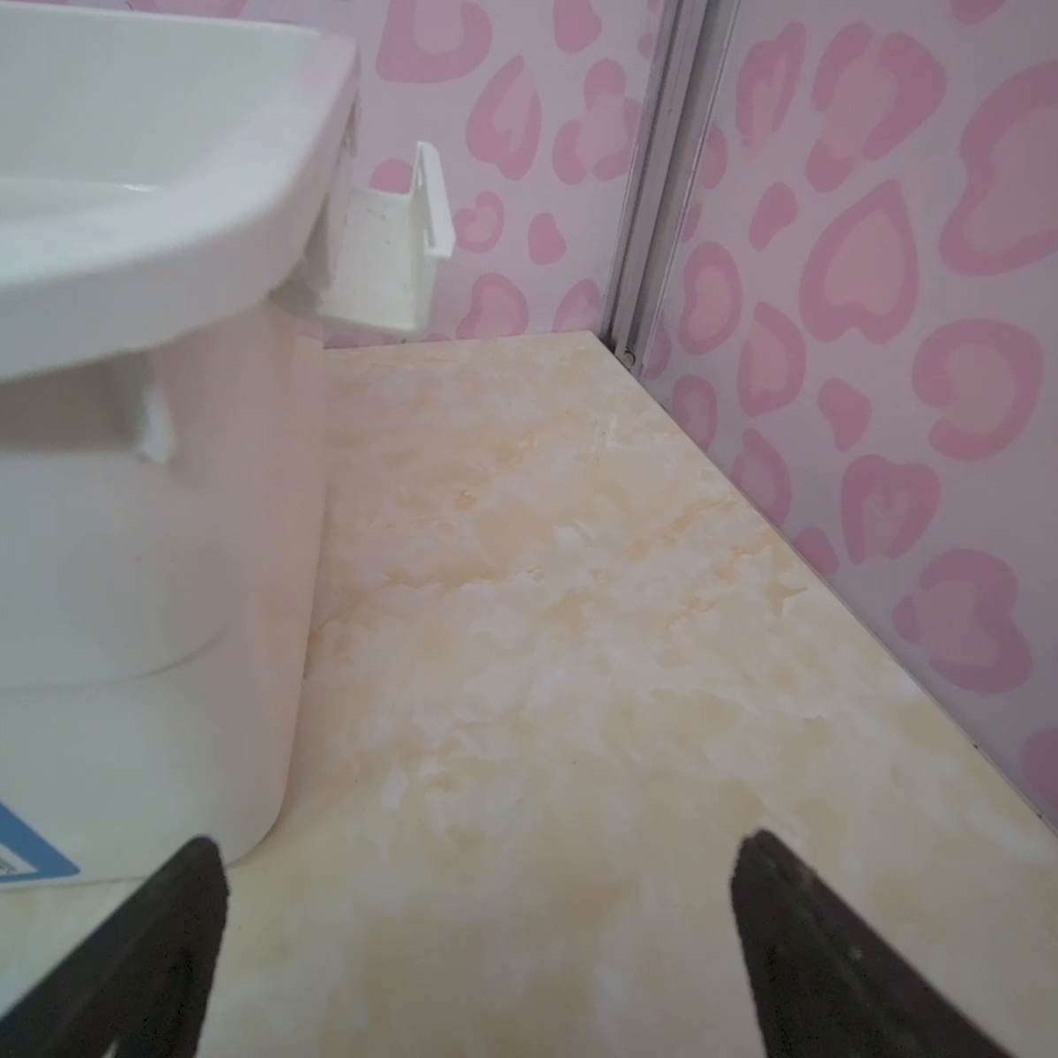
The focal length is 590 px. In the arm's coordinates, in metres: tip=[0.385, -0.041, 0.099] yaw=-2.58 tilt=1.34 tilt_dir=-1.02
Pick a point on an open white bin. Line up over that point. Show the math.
Open white bin: at (1, 302)
Where the gripper would land: (454, 1028)
Gap right in the picture ≈ -0.043 m
Gap up in the picture ≈ 0.011 m
Picture right, in the arm's axes = (cos(yaw), sin(yaw)) = (cos(-2.58), sin(-2.58)) = (-0.846, -0.533)
Picture up, in the arm's axes = (-sin(yaw), cos(yaw)) = (0.533, -0.846)
Move = gap right · picture right + gap up · picture up = -0.043 · (-0.846, -0.533) + 0.011 · (0.533, -0.846) = (0.042, 0.014) m
Goal = tip + move = (0.385, -0.041) + (0.042, 0.014) = (0.427, -0.027) m
Distance to move = √(0.042² + 0.014²) = 0.044 m
Lined up before the move (within 0.02 m)? 0.044 ≥ 0.02, so no
